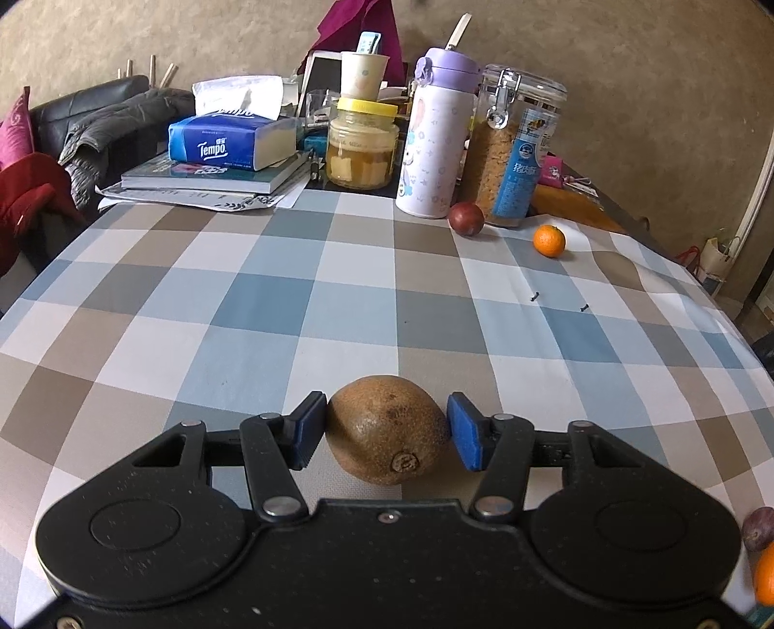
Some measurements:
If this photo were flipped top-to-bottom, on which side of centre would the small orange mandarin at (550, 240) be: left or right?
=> right
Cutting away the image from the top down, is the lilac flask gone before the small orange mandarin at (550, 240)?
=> yes
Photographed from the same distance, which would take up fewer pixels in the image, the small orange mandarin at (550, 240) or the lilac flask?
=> the small orange mandarin
